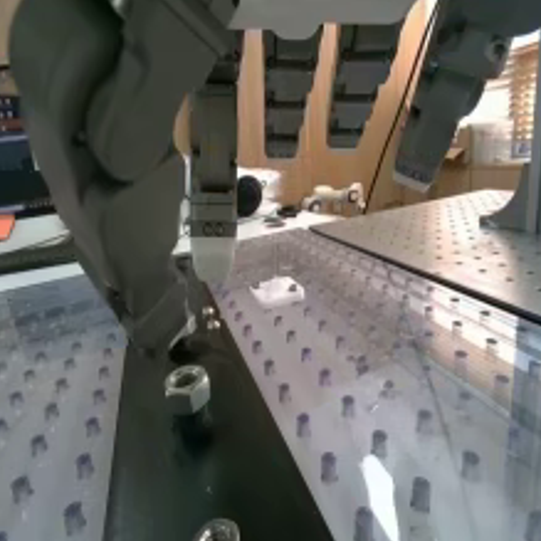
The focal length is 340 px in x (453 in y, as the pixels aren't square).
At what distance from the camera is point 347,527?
0.114 m

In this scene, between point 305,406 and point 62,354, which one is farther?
point 62,354

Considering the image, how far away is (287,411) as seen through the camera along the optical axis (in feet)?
0.551

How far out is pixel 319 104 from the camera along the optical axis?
2.806 meters

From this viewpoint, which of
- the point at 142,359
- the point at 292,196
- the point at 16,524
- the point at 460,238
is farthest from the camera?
the point at 292,196

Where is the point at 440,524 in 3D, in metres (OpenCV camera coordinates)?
(0.056, 0.063, 0.110)

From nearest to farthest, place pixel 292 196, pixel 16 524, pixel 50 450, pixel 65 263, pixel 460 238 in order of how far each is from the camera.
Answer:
pixel 16 524 → pixel 50 450 → pixel 460 238 → pixel 65 263 → pixel 292 196

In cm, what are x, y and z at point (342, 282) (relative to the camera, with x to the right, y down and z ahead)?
(6.5, 0.8, 30.8)

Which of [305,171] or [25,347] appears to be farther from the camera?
[305,171]

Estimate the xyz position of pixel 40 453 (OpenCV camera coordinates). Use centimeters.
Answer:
(-11.0, 6.6, 16.2)

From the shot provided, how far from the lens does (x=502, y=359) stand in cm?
18.1

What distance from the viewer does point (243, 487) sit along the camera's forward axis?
0.121 metres

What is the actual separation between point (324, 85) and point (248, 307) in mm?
2821

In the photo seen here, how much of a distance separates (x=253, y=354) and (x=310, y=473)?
0.091 metres

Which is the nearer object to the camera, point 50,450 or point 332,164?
point 50,450

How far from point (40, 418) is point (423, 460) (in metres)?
0.194

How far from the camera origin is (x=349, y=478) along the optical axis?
13.0cm

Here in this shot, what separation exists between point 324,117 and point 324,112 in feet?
0.099

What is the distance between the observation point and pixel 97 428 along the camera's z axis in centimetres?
17.3

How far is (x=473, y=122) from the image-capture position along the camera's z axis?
8.868 feet

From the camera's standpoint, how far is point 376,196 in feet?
10.407

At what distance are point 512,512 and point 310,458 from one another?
0.071 metres

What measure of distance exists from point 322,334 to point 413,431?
91 mm
